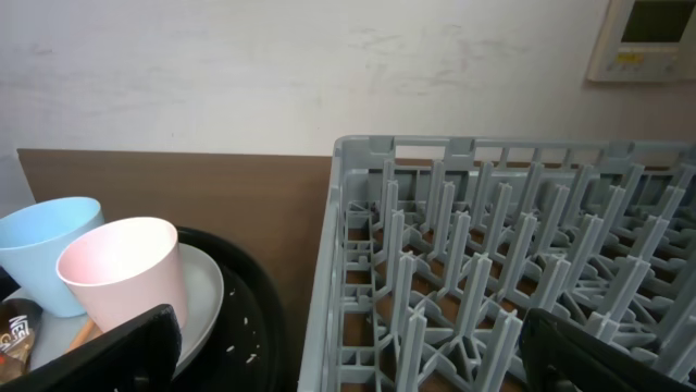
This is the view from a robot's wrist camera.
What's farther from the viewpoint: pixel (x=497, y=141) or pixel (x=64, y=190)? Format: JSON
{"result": "pixel (x=64, y=190)"}

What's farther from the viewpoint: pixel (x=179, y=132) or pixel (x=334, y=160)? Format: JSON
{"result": "pixel (x=179, y=132)"}

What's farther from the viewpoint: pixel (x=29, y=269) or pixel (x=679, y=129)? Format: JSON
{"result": "pixel (x=679, y=129)"}

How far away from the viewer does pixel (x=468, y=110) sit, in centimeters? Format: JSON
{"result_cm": 58.4}

